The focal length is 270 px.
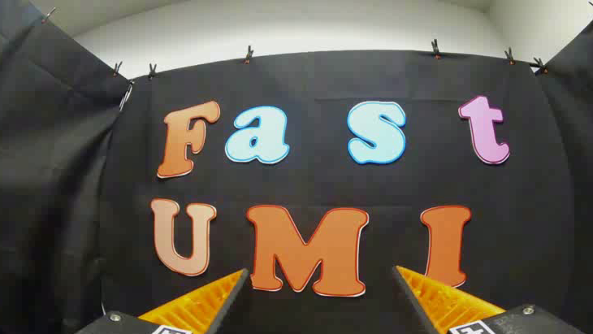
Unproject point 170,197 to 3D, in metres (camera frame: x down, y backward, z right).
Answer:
(0.139, -0.983, -0.509)

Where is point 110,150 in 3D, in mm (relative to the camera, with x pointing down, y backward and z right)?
(-85, -1109, -948)

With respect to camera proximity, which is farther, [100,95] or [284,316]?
[100,95]

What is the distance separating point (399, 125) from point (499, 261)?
67.0 centimetres

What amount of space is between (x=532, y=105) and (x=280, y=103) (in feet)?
3.613

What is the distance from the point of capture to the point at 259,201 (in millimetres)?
893

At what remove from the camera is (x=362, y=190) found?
83.3 cm

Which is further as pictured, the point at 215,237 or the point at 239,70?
the point at 239,70

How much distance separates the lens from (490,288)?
24.92 inches

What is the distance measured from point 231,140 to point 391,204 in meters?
0.636

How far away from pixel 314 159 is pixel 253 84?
0.481m

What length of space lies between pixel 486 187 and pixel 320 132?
2.076ft

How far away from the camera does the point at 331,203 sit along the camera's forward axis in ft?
2.753

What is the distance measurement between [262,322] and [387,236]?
20.89 inches

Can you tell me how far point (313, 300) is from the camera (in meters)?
0.748

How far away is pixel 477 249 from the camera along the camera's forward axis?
27.19 inches

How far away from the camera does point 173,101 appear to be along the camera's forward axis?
116.8cm

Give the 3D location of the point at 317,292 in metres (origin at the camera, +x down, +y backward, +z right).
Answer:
(0.455, -0.752, 0.056)

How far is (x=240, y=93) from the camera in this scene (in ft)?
3.536

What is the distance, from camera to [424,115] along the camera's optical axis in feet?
2.866
